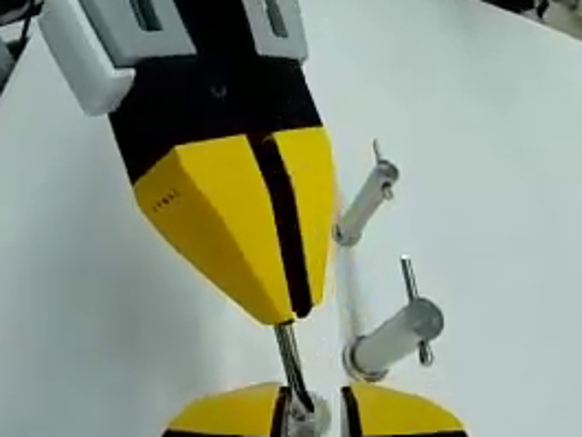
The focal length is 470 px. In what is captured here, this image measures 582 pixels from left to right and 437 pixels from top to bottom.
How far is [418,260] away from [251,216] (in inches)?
8.04

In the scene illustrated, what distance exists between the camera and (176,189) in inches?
3.81

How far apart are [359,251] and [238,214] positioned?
7.30 inches

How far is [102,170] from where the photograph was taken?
25.7cm

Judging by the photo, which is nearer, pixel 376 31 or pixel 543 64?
pixel 376 31

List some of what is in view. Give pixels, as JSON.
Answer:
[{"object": "thin cotter pin", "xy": [293, 370]}]

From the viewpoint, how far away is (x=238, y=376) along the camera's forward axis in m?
0.217

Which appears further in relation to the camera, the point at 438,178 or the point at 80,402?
the point at 438,178

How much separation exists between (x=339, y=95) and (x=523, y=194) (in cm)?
17.2

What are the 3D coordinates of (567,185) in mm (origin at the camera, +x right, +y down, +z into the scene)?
(256, -26, 376)

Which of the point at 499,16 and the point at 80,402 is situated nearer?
the point at 80,402

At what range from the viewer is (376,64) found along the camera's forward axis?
15.27 inches

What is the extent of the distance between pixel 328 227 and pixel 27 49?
0.298 m

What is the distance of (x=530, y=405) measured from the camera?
24.6 cm

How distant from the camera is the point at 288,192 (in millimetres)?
115

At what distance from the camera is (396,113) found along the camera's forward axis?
0.358 metres

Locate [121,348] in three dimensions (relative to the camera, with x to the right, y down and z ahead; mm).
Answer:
(-81, 63, 208)

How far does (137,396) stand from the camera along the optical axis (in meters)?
0.197
